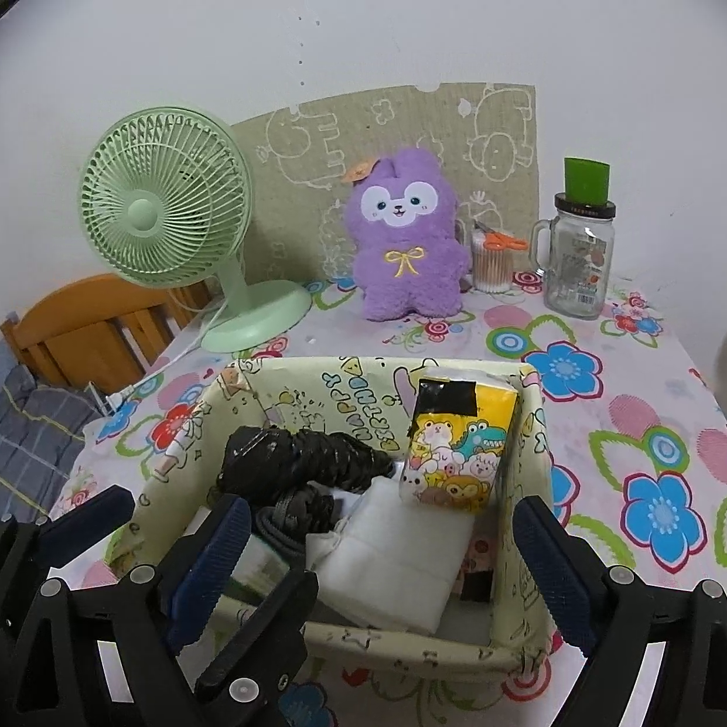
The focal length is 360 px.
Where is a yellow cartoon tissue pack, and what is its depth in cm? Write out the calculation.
Location: (460, 446)
Edge pixels: (409, 433), (504, 451)
Size in the image = √((504 − 409)² + (451 − 433)²) = 97 px
Physical size ≈ 5.2 cm
Depth = focal length × physical size ÷ size in the image = 360 × 5.2 ÷ 97 = 19.3 cm
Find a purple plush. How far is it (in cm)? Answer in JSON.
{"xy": [408, 235], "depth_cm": 37.5}
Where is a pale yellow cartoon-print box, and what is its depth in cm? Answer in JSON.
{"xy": [396, 642], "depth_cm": 10.0}
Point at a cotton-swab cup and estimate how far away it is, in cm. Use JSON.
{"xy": [492, 258], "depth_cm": 41.4}
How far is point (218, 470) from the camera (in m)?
0.21
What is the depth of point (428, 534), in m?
0.18
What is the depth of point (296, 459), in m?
0.19
